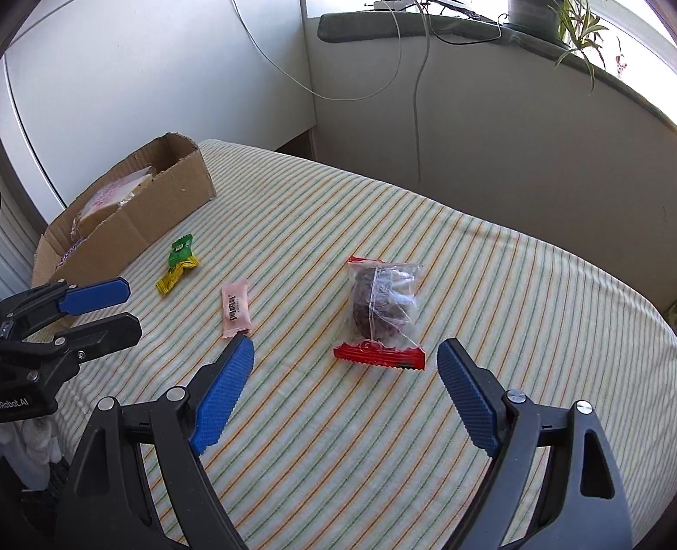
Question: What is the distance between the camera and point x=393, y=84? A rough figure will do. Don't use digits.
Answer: Forty-five centimetres

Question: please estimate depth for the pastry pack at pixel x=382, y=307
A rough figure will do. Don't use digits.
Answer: Fourteen centimetres

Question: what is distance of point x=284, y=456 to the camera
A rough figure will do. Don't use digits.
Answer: Twelve centimetres

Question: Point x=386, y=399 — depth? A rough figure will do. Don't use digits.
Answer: Fourteen centimetres

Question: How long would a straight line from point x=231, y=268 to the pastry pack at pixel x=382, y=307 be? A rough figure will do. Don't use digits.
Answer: Thirteen centimetres

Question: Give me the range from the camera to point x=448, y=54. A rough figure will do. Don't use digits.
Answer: Thirty-four centimetres

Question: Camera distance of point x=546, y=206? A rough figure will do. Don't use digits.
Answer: Forty-two centimetres

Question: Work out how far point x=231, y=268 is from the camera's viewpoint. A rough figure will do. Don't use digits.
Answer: Twenty-one centimetres

